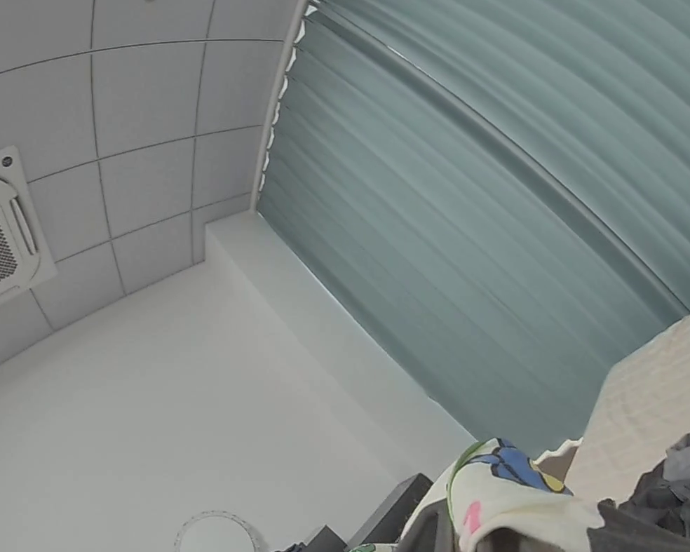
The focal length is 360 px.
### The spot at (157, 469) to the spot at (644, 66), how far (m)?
3.14

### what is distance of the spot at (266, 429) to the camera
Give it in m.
2.37

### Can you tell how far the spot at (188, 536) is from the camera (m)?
1.82

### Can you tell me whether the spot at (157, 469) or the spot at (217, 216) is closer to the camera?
spot at (157, 469)

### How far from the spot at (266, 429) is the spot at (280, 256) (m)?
1.26

